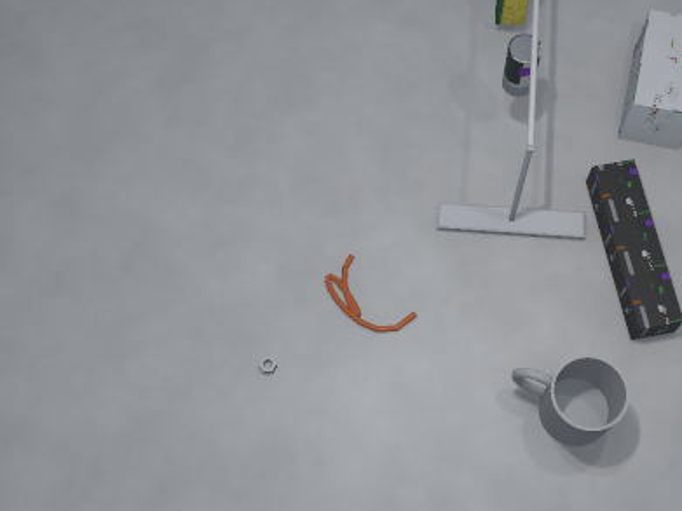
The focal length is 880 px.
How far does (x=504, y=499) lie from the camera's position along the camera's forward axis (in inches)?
33.79

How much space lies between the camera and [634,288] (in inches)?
35.12

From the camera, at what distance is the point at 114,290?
3.198 ft

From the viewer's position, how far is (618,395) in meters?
0.837

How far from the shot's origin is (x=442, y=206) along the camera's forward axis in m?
0.971

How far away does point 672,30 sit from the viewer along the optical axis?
0.962 m

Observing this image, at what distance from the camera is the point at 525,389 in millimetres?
875

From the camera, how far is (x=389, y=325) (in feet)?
3.072

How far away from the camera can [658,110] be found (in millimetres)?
932
